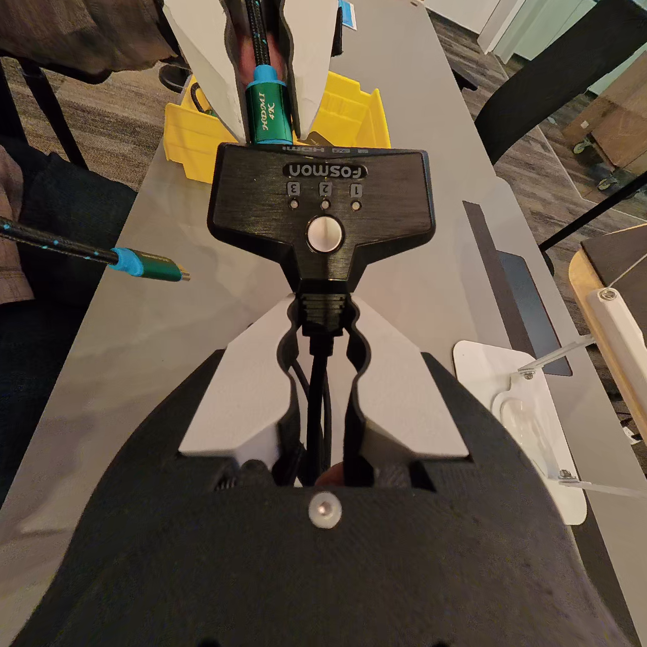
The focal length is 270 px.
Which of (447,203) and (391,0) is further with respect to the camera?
(391,0)

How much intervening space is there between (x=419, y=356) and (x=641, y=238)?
1.133 ft

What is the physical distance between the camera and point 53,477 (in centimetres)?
21.8

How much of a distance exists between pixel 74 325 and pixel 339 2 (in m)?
1.300

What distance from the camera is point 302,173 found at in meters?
0.114

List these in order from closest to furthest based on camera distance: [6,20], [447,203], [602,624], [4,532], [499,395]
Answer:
[602,624], [4,532], [6,20], [499,395], [447,203]

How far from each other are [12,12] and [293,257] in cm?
34.2

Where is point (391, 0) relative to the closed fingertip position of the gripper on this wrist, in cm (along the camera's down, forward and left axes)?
(-131.7, 96.7, -27.8)

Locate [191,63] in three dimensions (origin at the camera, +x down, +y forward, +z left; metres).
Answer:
(-0.111, 0.116, 0.057)

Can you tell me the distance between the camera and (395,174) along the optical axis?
117 mm

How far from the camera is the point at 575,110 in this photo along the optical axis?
3.776 m

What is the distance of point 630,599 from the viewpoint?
1.043 ft

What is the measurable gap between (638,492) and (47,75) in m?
2.329

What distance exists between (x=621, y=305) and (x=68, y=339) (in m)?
0.557

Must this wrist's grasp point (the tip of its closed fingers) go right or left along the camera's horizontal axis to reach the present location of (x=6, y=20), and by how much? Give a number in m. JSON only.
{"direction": "left", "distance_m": 0.264}

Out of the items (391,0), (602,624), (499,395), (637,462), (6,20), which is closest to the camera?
(602,624)

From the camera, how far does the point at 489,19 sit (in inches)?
146.27

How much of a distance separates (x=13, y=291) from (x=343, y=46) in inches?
38.60

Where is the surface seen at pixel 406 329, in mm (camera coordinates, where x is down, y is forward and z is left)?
(8, 394, -121)

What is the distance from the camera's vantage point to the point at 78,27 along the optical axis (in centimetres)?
22.0

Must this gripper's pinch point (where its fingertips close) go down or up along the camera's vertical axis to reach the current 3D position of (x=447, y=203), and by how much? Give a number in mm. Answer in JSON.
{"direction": "up", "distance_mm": 239}

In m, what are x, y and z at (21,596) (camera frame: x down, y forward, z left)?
(0.189, 0.188, 0.209)

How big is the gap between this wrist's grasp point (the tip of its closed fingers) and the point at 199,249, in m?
0.263

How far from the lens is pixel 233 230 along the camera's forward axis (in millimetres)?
114

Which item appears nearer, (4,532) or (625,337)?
(4,532)

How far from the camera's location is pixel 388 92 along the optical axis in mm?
729

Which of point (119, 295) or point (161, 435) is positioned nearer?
point (161, 435)
